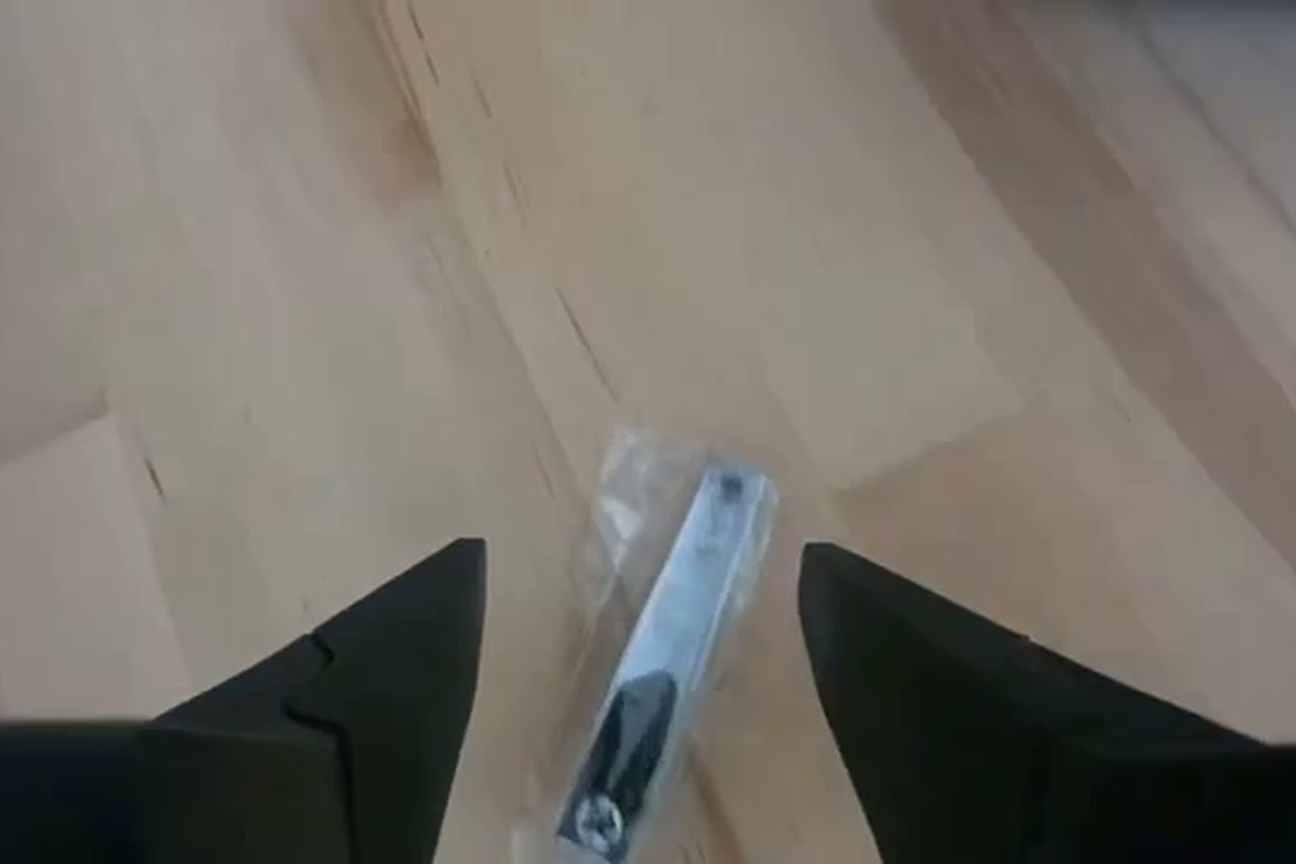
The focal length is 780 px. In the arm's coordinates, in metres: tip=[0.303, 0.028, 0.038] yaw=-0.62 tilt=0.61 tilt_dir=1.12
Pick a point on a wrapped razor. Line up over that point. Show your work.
Wrapped razor: pixel (668, 630)
Spot straight below the gripper: (663, 582)
Offset right in the image ≈ 0.001 m
Offset up in the image ≈ -0.009 m
Image right, in the arm's axes = (cos(yaw), sin(yaw)) = (cos(-0.62), sin(-0.62)) = (0.814, -0.581)
Image up, in the arm's axes = (-sin(yaw), cos(yaw)) = (0.581, 0.814)
Move = offset right × image right + offset up × image up = 0.001 × (0.814, -0.581) + (-0.009) × (0.581, 0.814) = (-0.004, -0.008) m
Goal = tip + move = (0.303, 0.028) + (-0.004, -0.008) = (0.299, 0.020) m
Length of the move = √((-0.004)² + (-0.008)²) = 0.009 m
Lined up to begin with (within 0.02 m)? 0.009 < 0.02, so yes
